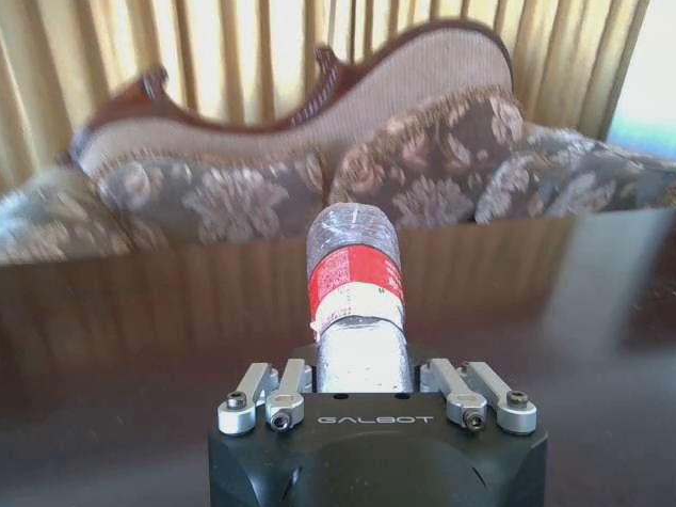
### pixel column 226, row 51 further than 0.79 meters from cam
Yes.

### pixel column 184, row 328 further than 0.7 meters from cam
No.

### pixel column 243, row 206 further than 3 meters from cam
No.

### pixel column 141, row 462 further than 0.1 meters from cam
Yes.

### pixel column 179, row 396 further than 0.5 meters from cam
No.

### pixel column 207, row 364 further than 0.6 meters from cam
No.

